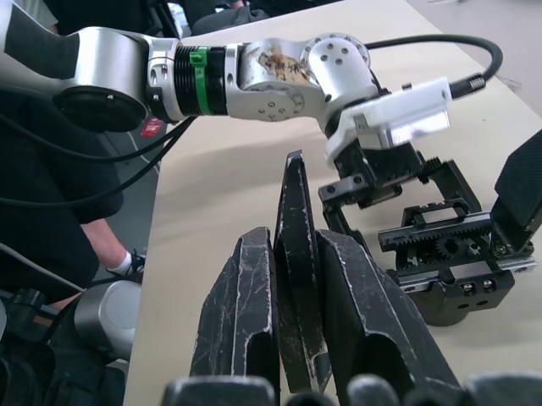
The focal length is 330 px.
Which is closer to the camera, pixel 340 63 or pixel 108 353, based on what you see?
pixel 340 63

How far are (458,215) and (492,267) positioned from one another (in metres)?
0.032

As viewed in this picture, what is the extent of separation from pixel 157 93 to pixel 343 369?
25.5cm

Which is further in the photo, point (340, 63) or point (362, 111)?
point (340, 63)

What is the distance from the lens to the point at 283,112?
10.91 inches

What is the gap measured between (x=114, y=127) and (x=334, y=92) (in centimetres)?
18.3

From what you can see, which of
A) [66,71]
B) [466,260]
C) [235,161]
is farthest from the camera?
[235,161]

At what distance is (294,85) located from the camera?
253 millimetres

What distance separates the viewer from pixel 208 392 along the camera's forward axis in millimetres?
48

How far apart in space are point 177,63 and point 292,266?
0.233 meters

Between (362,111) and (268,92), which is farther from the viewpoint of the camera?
(268,92)

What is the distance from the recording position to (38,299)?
427 mm

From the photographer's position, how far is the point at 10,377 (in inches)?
12.24

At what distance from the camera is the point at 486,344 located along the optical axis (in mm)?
190

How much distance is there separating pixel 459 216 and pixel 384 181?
0.152ft

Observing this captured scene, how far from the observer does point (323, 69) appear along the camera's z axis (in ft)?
0.829

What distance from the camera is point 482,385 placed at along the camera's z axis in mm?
47

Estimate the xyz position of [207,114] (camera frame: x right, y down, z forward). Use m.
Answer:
(-0.057, -0.073, 0.285)

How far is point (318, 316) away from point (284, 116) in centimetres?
22.2

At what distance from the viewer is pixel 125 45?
0.833ft

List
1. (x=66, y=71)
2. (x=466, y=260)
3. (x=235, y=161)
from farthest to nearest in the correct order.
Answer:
(x=235, y=161) > (x=66, y=71) > (x=466, y=260)

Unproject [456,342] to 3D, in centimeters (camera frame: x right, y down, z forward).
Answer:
(10.8, 8.5, 19.4)

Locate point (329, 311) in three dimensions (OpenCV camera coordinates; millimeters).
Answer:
(13, 26, 76)
